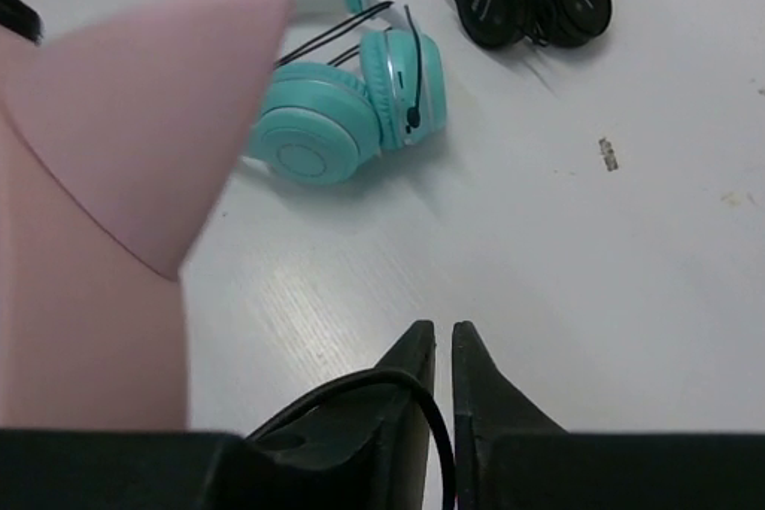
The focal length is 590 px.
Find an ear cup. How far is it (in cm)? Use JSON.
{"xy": [318, 131], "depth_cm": 36.2}
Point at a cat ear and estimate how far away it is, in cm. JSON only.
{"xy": [134, 106], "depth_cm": 8.6}
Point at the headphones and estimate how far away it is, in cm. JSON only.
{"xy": [562, 9], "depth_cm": 46.8}
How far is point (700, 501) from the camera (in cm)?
3.1
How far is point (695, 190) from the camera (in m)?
0.448
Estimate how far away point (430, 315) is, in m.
0.382
